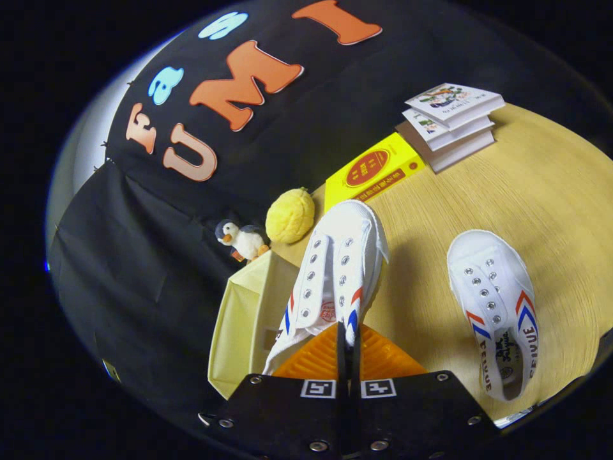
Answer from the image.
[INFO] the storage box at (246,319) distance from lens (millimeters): 389
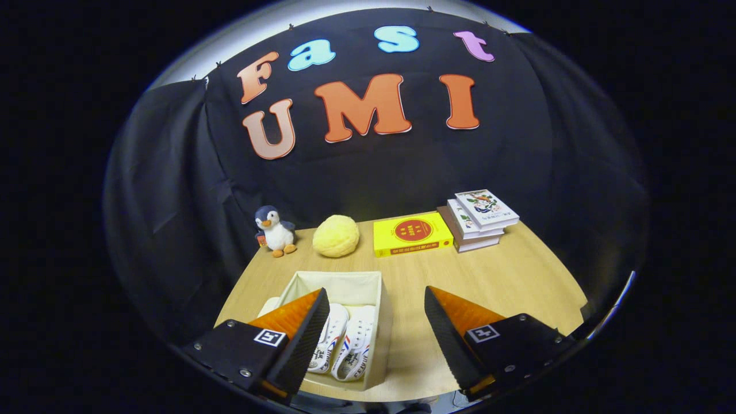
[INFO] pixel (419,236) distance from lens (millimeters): 603
